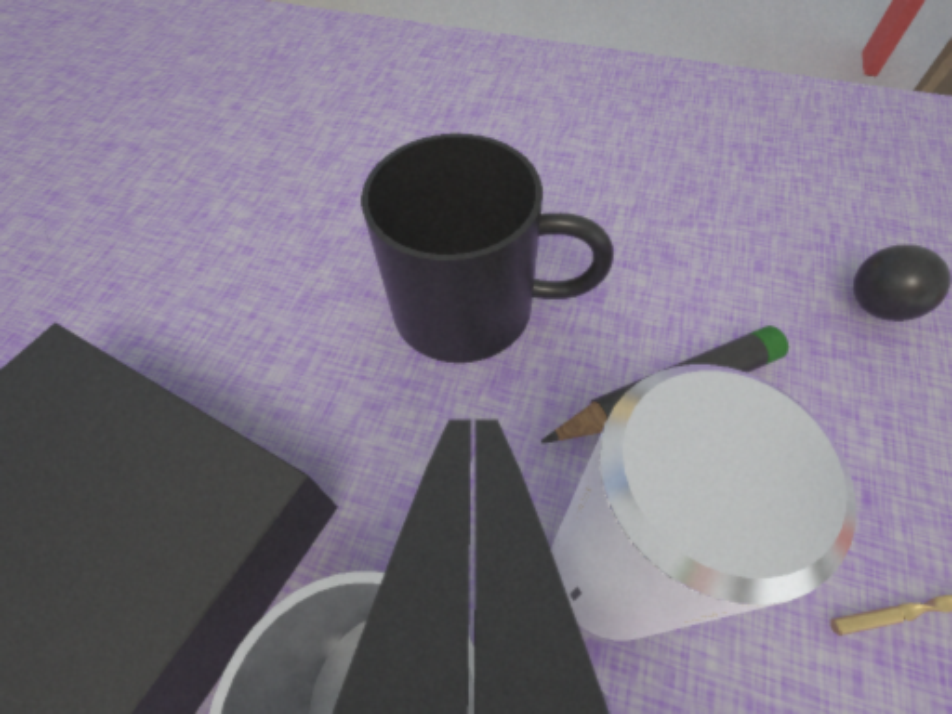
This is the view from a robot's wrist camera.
Which way and how far, on each of its three axes, should the hand travel to reach the can? Answer in cm. Round it. Return JSON. Count right and down and forward as positive.
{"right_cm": 5, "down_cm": 2, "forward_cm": 0}

Which way and how far, on each of its three axes, should the hand travel to reach the drill bit? Answer in cm. Round it. Return JSON. Count right and down and forward as positive.
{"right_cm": 16, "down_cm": 13, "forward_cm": 5}

Which way and how far, on each of its three axes, should the hand travel to reach the box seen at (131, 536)? Answer in cm. Round it. Return JSON. Positive means right and down and forward.
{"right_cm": -13, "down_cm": 9, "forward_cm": 5}

Which way and how far, on each of its three axes, should the hand travel to reach point (590, 649)? Answer in cm. Round it. Return JSON. Count right and down and forward as positive.
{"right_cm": 5, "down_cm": 14, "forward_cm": 4}

Figure out whether the marker lies left or right of the hand. Return JSON.
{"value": "right"}

What lateral and vertical jog brings the TCP onto the line toward point (177, 636)? Answer in cm. Round it. Return JSON. Positive means right and down.
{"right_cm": -10, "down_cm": 10}

In your own frame, how far and which ways do you need to move to touch point (917, 556)? Answer in cm. Round it. Return JSON. Count right and down and forward as positive.
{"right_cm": 19, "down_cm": 12, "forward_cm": 7}

How far does the camera sit from the ball? Answer in cm. Round it. Return JSON.
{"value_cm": 26}

